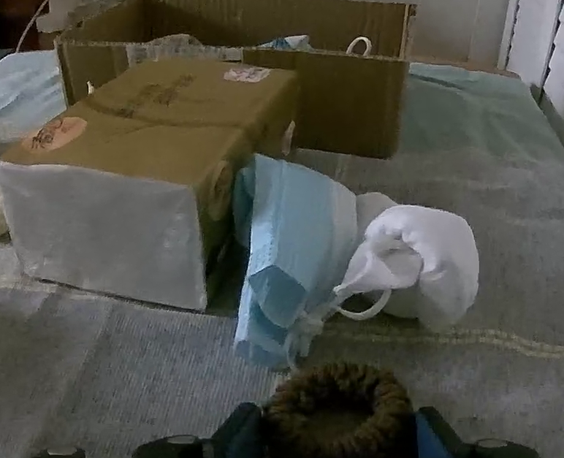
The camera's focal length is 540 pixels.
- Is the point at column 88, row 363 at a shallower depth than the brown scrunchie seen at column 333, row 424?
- no
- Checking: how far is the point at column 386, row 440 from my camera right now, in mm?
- approximately 136 millimetres
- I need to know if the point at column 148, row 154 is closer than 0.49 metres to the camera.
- yes
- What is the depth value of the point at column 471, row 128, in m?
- approximately 0.350 metres
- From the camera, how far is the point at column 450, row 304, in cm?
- approximately 17.1 centimetres
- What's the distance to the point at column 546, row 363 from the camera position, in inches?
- approximately 7.2 inches
